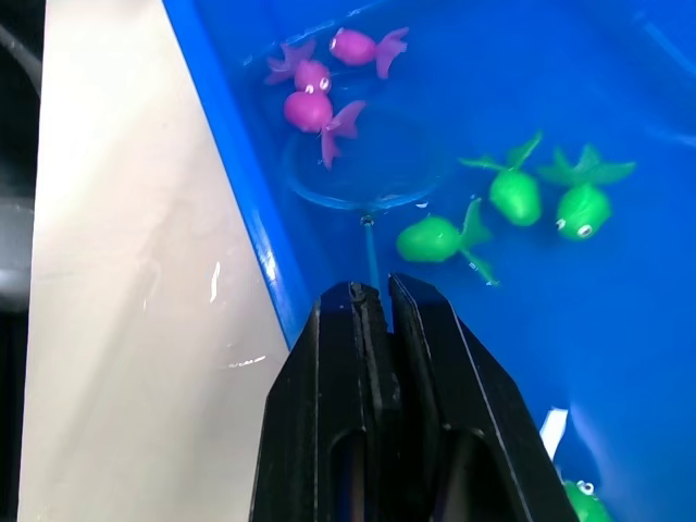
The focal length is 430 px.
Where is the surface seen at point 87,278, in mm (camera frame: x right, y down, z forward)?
(-139, 12, 226)

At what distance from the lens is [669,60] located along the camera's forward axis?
18.5 cm

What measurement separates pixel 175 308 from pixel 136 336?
0.076 ft

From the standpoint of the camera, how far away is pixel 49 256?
0.24m

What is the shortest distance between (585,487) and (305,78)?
192 mm

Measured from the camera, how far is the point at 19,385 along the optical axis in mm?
208

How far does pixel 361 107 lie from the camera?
199mm

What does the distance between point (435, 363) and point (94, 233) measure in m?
0.23

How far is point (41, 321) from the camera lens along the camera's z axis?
22.1cm

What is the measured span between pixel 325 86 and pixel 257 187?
9.7cm

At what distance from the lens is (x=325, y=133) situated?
0.19m

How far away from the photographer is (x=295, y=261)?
0.11m

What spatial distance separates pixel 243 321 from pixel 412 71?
0.14m

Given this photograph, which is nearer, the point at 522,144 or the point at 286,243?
the point at 286,243

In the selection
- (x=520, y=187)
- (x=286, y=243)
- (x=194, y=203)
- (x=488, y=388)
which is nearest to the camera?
(x=488, y=388)

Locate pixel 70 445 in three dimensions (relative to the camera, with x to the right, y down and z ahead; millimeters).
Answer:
(-126, 86, 192)

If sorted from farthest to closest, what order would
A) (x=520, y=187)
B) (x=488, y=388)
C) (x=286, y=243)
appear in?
(x=520, y=187)
(x=286, y=243)
(x=488, y=388)

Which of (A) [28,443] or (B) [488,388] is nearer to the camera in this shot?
(B) [488,388]

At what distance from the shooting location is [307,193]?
0.607 feet

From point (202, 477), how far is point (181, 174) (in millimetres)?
157

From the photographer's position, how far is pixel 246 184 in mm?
120

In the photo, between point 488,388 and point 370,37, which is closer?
point 488,388

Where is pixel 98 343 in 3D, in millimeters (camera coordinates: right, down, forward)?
(-124, 43, 210)
